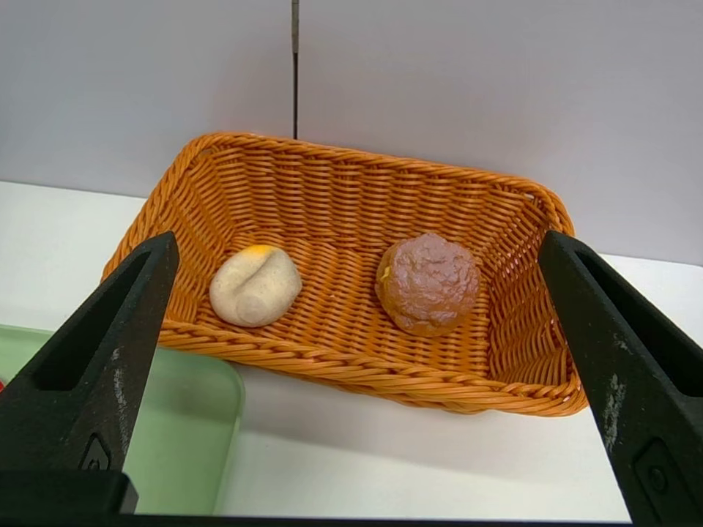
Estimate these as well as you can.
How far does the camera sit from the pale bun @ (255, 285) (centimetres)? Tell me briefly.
Depth: 33.3 centimeters.

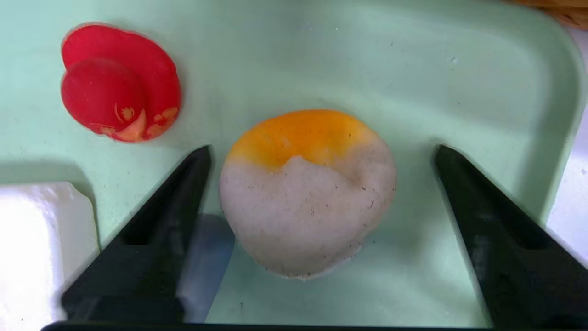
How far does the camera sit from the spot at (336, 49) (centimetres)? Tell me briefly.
Depth: 13.9 centimeters.

